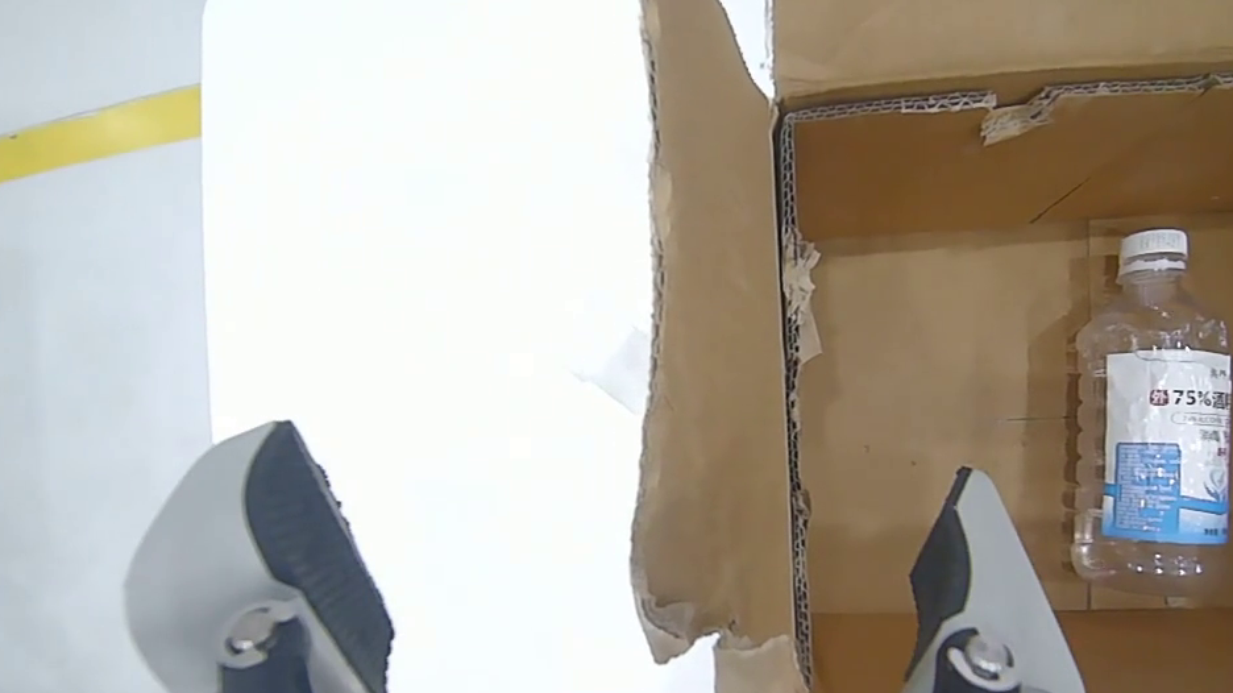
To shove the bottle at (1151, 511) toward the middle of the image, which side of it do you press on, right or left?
Right.

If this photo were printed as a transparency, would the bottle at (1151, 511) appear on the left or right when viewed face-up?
Right.

